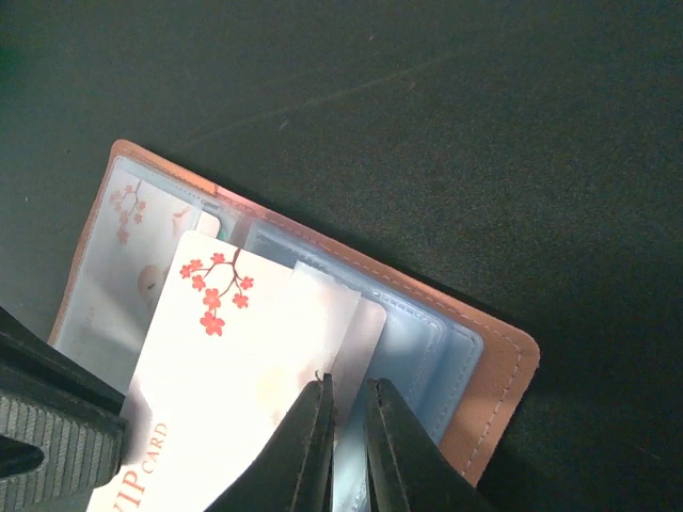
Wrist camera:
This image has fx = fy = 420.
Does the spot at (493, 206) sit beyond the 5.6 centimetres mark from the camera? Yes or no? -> yes
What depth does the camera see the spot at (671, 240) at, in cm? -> 7.9
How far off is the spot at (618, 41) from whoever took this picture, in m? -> 0.087
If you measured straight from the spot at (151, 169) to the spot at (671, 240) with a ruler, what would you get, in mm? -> 145
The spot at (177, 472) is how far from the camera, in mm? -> 101
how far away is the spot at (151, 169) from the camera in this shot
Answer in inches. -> 5.6
